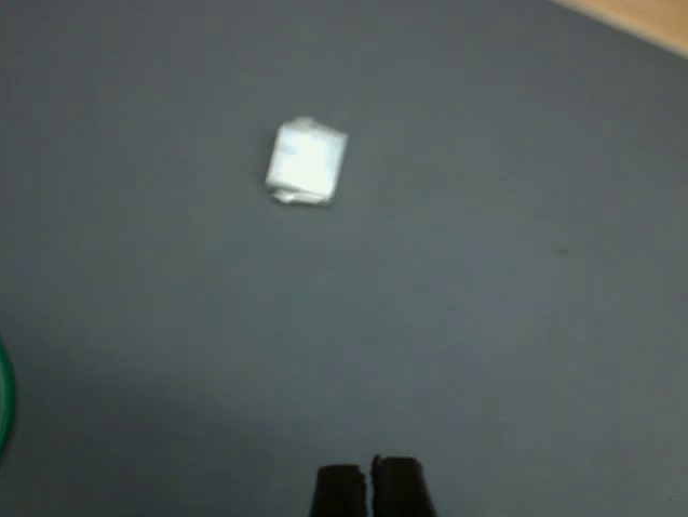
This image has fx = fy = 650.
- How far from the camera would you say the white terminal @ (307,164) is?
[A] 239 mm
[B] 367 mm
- A
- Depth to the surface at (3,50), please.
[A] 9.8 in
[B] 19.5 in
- A
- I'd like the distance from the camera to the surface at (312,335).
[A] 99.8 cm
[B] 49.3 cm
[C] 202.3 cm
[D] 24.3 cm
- D
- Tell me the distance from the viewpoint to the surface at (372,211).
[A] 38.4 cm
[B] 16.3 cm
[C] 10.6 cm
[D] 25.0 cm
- D
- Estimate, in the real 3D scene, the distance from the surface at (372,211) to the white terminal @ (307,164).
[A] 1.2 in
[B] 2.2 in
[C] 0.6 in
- A
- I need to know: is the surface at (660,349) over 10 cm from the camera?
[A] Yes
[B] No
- A
